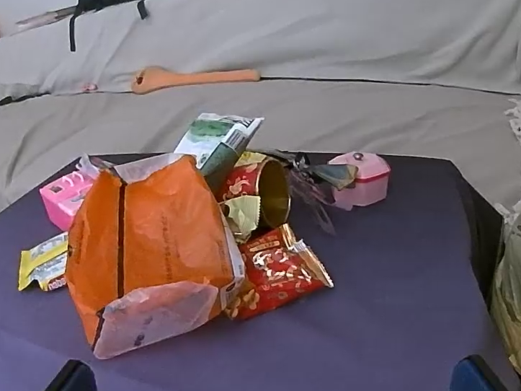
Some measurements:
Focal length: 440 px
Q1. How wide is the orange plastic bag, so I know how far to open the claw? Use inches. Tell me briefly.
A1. Somewhere near 4.9 inches.

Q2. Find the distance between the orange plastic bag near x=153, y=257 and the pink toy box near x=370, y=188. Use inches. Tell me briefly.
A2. approx 9.2 inches

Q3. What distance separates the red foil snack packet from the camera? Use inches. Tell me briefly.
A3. Close to 13.3 inches.

